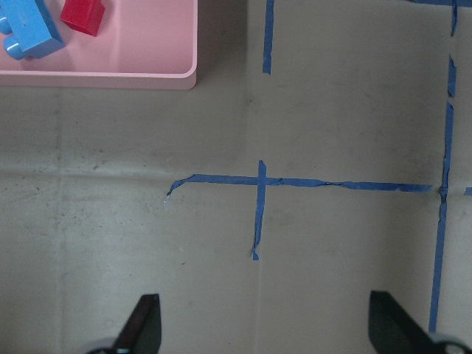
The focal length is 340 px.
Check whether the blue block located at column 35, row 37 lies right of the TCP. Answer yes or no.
no
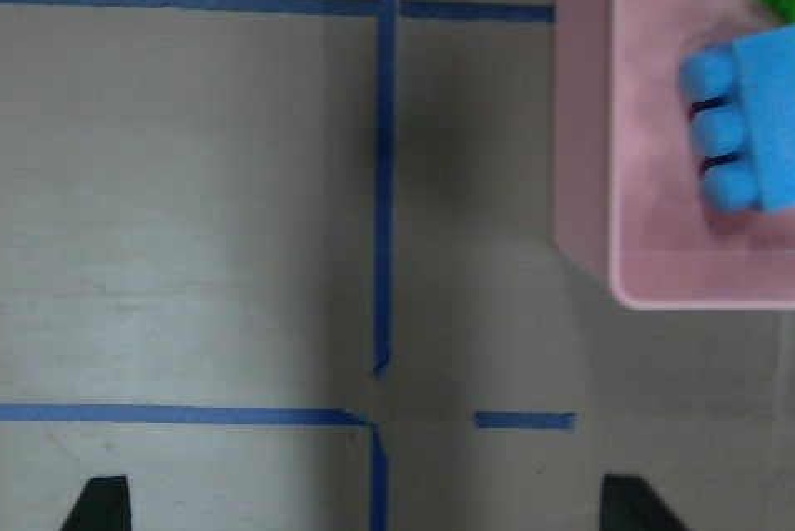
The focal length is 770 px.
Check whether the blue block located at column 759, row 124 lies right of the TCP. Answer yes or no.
yes
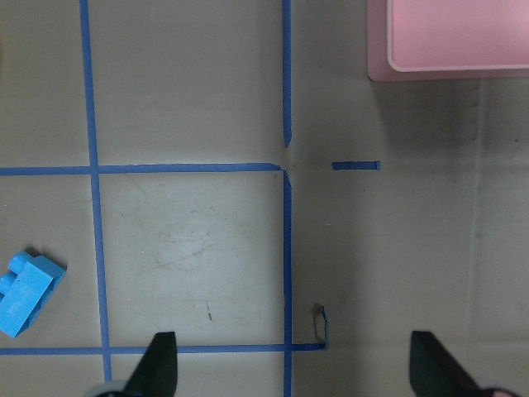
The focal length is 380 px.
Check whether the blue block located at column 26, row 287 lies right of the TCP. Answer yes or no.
no
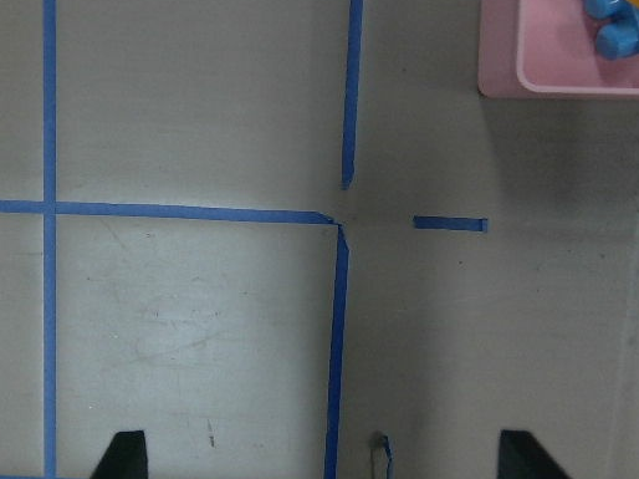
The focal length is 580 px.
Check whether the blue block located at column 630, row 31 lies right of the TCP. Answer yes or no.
yes
